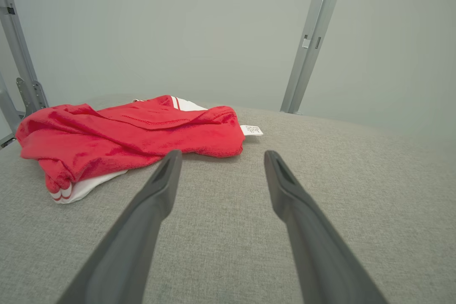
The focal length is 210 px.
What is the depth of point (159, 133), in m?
0.282
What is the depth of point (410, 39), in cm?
60.8
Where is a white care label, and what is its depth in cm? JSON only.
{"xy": [251, 130], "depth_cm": 31.4}
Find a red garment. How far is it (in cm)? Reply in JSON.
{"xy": [86, 143], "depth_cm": 23.7}
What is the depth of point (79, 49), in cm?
72.9
